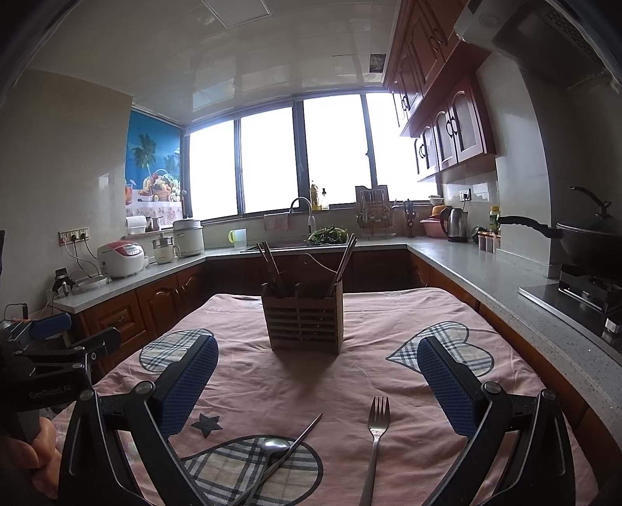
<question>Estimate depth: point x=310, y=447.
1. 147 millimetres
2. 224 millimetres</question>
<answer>2. 224 millimetres</answer>
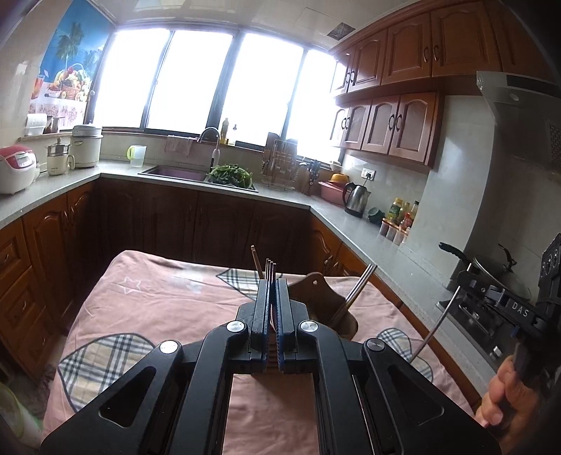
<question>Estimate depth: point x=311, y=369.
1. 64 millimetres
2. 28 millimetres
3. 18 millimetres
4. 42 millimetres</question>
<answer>1. 64 millimetres</answer>
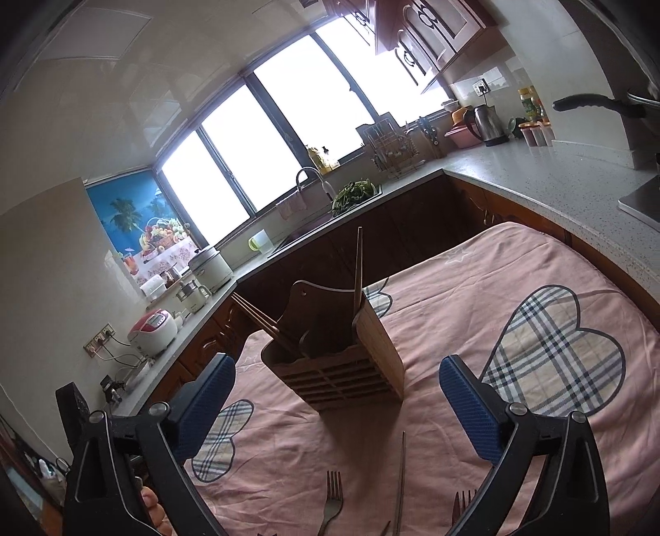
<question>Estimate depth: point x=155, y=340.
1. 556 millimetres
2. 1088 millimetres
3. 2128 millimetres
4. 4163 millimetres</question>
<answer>2. 1088 millimetres</answer>
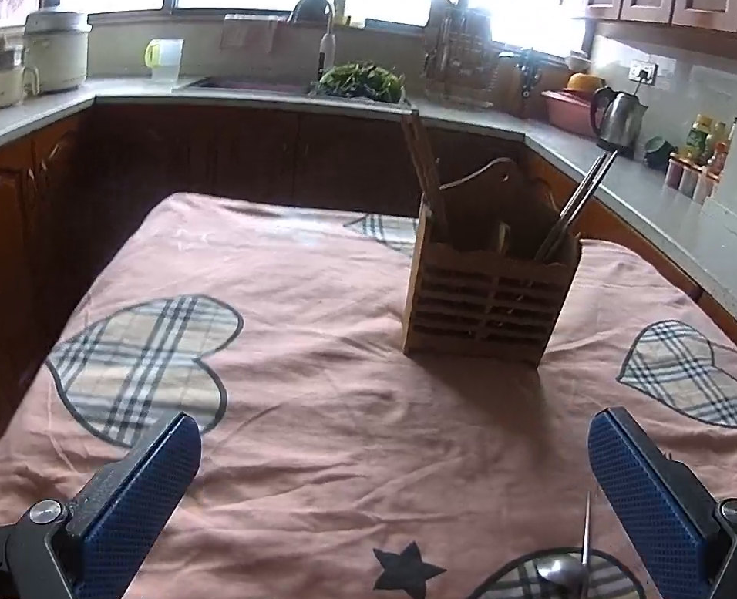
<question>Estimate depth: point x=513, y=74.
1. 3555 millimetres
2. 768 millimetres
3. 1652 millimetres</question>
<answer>3. 1652 millimetres</answer>
